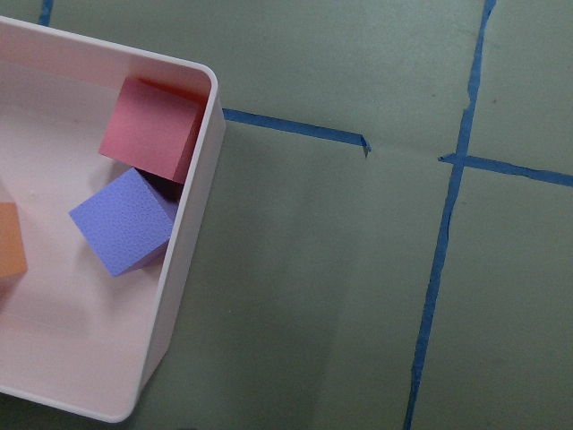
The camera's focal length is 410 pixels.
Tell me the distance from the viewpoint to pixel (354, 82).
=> It's roughly 37.3 centimeters from the lens.
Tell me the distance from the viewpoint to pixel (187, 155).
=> It's roughly 32.0 centimeters from the lens.
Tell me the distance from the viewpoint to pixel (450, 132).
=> It's roughly 37.1 centimeters from the lens.
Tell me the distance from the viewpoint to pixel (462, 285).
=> It's roughly 36.9 centimeters from the lens.
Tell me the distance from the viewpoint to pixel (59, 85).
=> It's roughly 37.4 centimeters from the lens.
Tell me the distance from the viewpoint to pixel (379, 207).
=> It's roughly 37.1 centimeters from the lens.
